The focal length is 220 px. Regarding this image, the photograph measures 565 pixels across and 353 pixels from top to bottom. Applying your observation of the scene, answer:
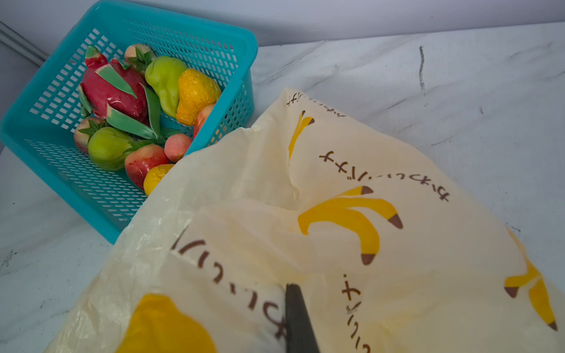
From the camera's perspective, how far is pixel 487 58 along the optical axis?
0.950ft

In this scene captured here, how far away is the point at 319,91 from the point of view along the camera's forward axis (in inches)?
13.20

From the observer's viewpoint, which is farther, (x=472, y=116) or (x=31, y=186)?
(x=31, y=186)

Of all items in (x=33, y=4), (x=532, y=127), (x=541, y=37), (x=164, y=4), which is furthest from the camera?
(x=33, y=4)

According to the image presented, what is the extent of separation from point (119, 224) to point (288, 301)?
0.755ft

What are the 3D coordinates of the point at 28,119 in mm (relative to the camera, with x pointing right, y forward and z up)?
(-402, 350, 85)

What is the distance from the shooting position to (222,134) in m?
0.286

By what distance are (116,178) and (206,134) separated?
0.727 feet

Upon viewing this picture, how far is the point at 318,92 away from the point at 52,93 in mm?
434

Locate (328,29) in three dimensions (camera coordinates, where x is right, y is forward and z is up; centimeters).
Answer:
(7.5, 36.1, 22.8)

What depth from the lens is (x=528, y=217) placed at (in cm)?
23.2

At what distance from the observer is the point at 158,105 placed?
0.355 meters

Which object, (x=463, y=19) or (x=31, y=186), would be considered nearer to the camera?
(x=463, y=19)

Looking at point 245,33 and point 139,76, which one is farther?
point 139,76

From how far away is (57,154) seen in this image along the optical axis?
0.338 m

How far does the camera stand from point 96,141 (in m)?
0.326

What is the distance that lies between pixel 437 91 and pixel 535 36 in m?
0.138

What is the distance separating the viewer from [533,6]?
0.285 m

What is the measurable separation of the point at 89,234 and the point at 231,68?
33.8cm

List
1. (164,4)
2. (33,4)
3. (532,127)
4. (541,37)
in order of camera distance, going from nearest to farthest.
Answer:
(532,127), (541,37), (164,4), (33,4)

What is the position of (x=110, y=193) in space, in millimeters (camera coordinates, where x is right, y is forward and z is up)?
(-228, 297, -21)

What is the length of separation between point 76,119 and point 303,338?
1.698ft

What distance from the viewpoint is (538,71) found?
0.270 m
